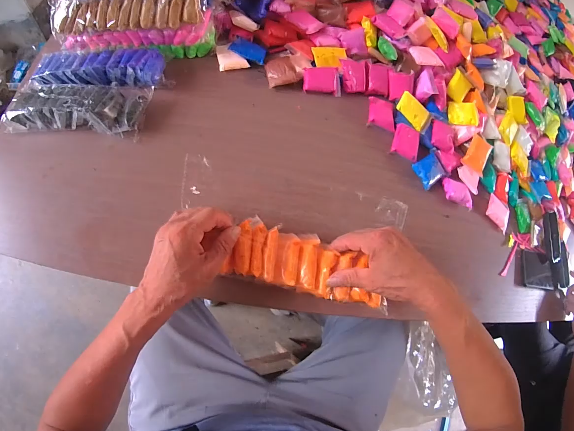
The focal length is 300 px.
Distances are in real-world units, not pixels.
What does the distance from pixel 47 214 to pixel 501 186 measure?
2.615ft

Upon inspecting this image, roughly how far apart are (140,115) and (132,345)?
32.0cm

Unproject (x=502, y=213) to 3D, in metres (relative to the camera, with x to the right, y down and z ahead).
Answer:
(0.422, -0.013, 0.482)

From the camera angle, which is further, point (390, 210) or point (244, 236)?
point (390, 210)

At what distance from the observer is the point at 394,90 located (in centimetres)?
49.3

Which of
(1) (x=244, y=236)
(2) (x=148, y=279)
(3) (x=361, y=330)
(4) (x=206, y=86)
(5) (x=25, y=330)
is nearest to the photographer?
(2) (x=148, y=279)

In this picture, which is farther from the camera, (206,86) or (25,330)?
(25,330)

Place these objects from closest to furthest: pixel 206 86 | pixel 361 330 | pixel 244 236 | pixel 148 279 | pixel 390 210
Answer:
pixel 148 279
pixel 244 236
pixel 390 210
pixel 206 86
pixel 361 330

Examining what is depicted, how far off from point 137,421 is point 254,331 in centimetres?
61.3

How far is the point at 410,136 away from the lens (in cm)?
46.4

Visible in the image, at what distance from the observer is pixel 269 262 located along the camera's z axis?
0.34m

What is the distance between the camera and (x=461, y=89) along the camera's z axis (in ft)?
1.55

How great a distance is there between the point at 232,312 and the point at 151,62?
32.61 inches

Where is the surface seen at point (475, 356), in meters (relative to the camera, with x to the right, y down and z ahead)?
(0.209, 0.145, 0.256)

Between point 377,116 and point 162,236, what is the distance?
38.1 cm

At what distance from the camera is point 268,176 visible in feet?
1.37

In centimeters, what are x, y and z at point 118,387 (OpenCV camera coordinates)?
(-18.4, 18.9, 25.8)

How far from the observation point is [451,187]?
45.9cm

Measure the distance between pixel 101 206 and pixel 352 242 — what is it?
0.34 metres

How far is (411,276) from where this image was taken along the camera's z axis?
29.6 cm

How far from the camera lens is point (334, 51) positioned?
0.46 m

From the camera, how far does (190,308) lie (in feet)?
1.66

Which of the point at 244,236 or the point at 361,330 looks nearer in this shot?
the point at 244,236
